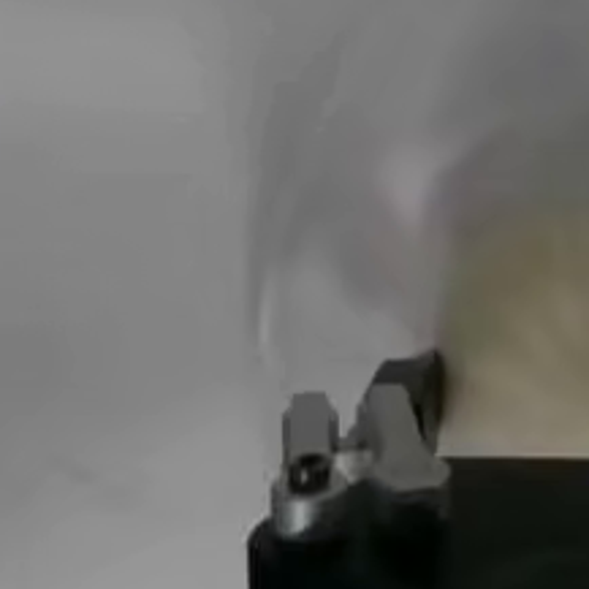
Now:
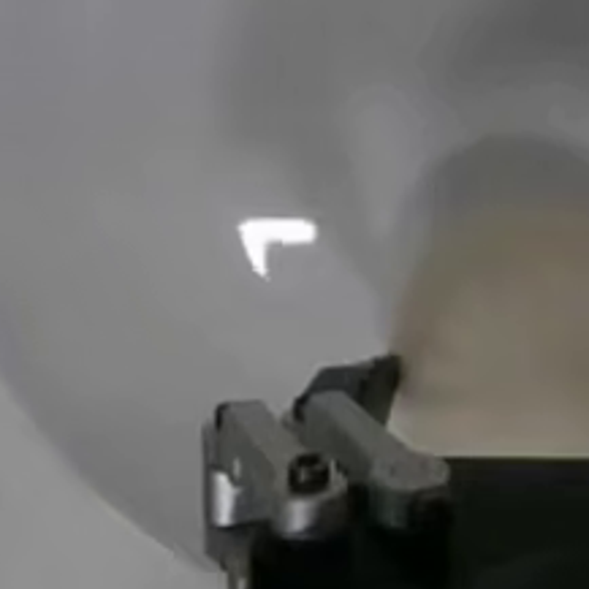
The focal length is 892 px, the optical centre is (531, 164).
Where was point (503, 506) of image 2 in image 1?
on the gripper
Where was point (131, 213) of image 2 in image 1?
hidden
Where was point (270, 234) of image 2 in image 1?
hidden
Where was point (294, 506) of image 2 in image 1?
on the gripper
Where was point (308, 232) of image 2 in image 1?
out of view
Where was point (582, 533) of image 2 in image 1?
on the gripper
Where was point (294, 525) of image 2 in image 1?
on the gripper
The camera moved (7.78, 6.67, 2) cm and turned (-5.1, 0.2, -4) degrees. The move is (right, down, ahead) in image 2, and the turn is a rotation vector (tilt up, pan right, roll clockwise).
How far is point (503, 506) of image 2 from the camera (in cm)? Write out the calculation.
In image 1: it moves with the camera, so can't triangulate
Depth ~ 15.3 cm
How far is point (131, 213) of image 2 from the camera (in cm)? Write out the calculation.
In image 1: hidden, so can't triangulate
Depth ~ 23.3 cm
